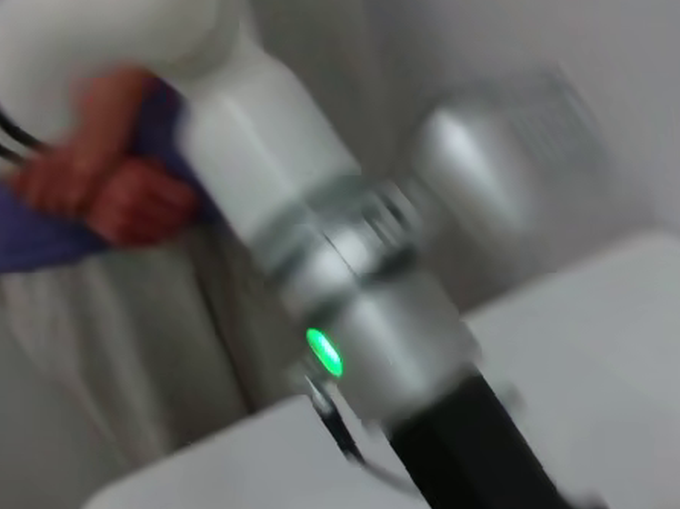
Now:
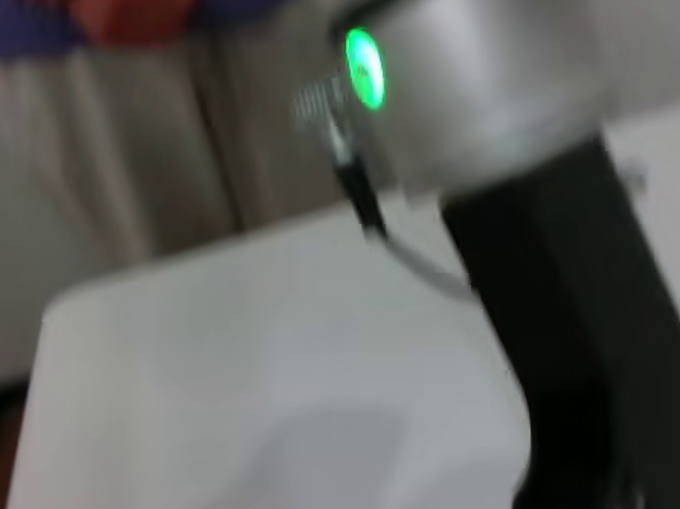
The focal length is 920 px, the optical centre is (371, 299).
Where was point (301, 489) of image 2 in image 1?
out of view
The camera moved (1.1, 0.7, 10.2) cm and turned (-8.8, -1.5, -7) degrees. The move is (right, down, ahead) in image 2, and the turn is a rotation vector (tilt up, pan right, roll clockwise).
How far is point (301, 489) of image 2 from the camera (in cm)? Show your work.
Match in image 1: out of view, so can't triangulate
Estimated depth ≈ 46.3 cm
